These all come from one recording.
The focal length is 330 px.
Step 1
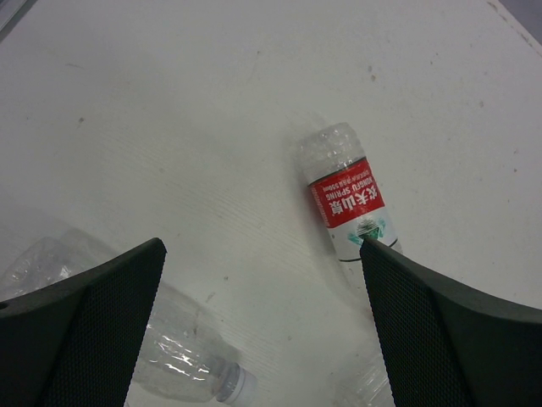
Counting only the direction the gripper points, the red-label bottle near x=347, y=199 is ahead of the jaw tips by 5.0 in.
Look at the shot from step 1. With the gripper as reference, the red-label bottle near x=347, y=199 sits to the right.
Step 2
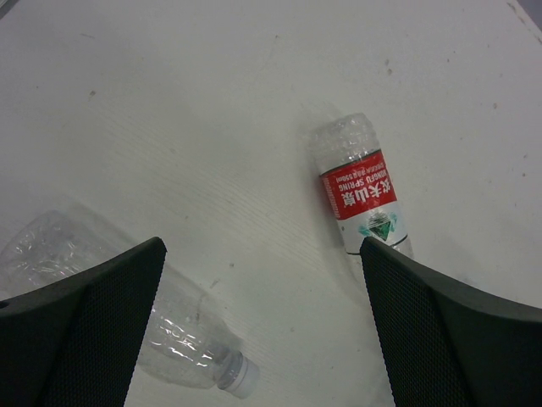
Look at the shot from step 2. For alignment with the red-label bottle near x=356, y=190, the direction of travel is right.
